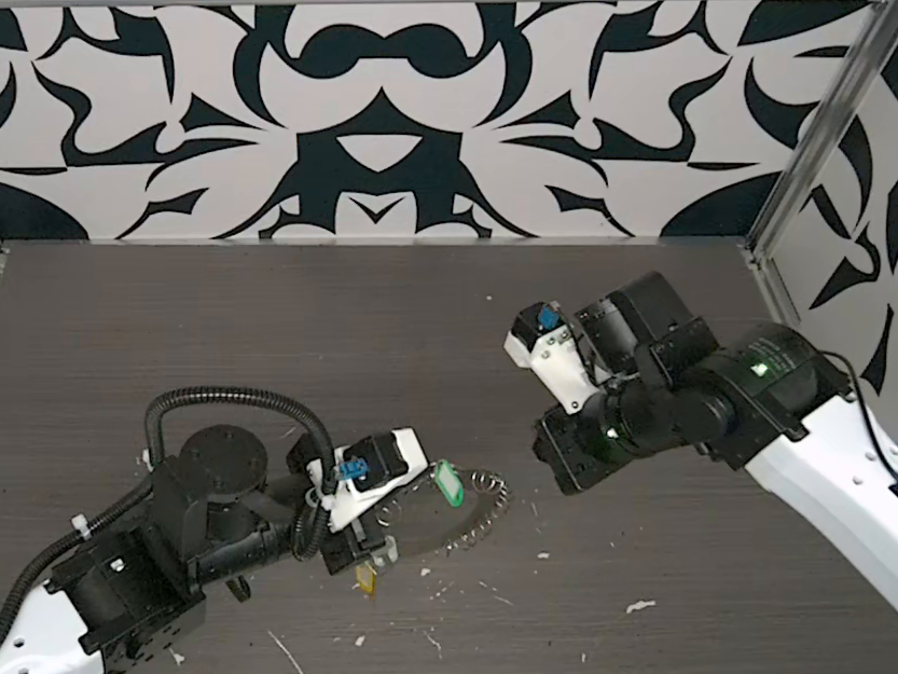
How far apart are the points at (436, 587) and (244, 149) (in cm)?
63.6
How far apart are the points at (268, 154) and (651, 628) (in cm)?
76.2
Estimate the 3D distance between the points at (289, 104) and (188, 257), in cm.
29.0
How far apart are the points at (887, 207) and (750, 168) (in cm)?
20.3
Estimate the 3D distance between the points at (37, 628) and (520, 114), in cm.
88.2
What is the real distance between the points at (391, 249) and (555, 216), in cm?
25.4
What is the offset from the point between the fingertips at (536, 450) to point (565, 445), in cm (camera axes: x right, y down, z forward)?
-0.2, -1.9, -10.3
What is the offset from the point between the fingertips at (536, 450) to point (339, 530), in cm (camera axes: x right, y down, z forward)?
-17.9, 3.5, -15.2
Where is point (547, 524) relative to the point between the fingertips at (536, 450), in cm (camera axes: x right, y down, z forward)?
6.2, 11.8, 20.7
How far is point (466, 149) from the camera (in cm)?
115.0
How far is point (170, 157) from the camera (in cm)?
115.1
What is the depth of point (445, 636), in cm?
86.6
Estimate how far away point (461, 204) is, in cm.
122.6
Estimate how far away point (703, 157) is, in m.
1.151
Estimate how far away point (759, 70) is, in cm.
105.8
